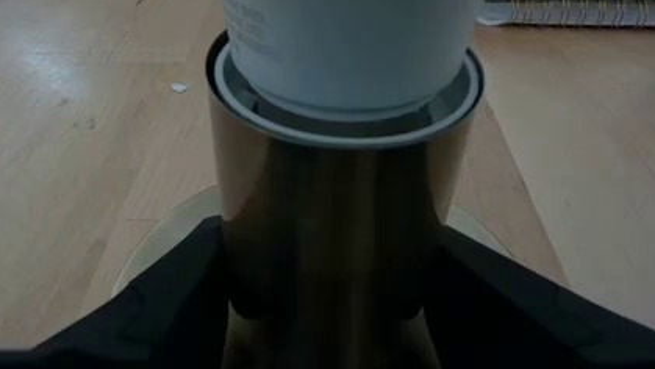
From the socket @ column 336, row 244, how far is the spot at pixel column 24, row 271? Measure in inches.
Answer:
Best guess: 4.3 in.
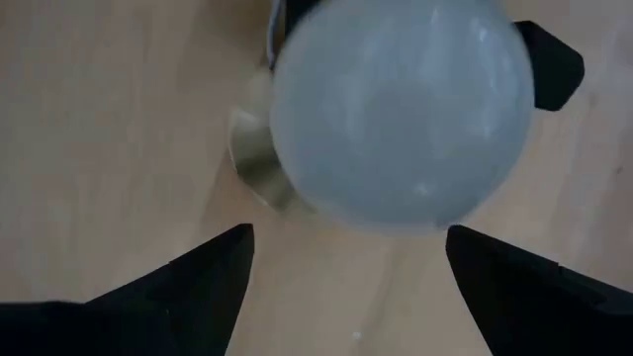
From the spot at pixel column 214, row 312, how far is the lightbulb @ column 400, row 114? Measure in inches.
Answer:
Best guess: 2.6 in.
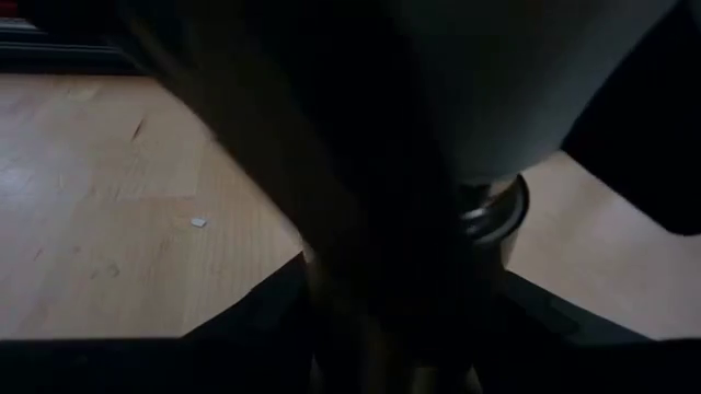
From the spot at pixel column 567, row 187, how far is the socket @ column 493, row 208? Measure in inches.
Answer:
Best guess: 7.6 in.
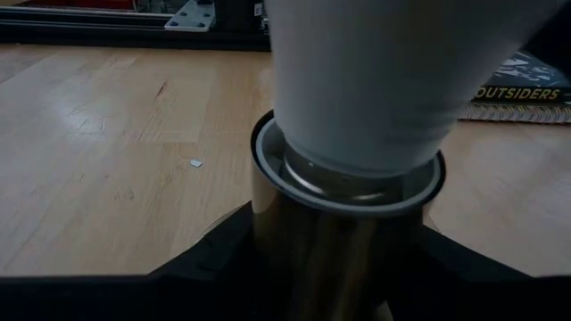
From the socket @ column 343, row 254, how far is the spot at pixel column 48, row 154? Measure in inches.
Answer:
Best guess: 7.1 in.
